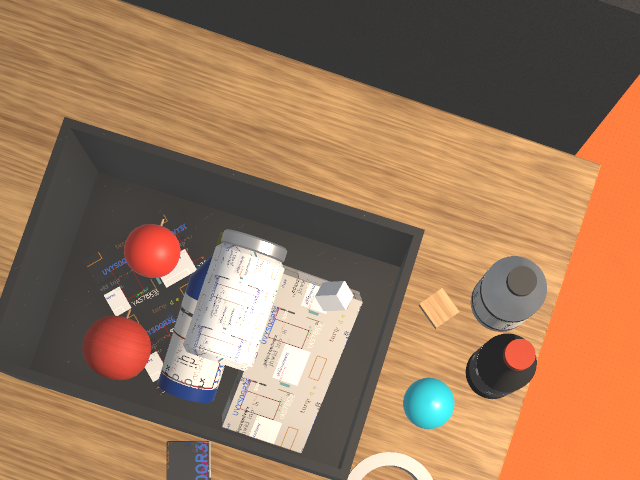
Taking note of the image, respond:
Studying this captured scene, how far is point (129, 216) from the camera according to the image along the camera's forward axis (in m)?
1.767

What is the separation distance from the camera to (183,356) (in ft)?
5.394

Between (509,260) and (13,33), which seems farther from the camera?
(13,33)

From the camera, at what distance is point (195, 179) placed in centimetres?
162.5

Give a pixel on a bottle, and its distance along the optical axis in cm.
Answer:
[508, 293], 160.2 cm

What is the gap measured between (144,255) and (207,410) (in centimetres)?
19.5

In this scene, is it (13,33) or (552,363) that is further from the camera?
(552,363)

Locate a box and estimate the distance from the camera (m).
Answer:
(290, 365), 1.665 m

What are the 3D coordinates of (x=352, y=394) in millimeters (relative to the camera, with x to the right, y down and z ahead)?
(36, 173, 1737)

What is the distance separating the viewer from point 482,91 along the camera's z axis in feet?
6.854

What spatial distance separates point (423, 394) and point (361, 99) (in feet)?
1.161

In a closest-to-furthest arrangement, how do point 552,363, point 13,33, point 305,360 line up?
1. point 305,360
2. point 13,33
3. point 552,363

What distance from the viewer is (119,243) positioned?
1733mm

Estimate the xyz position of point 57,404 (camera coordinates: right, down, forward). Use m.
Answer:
(-0.294, 0.184, 1.735)

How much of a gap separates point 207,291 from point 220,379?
0.143 meters

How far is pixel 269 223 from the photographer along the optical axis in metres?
1.751

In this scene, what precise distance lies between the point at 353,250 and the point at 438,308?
0.379ft

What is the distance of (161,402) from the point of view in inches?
68.24

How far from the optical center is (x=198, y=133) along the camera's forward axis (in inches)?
70.35
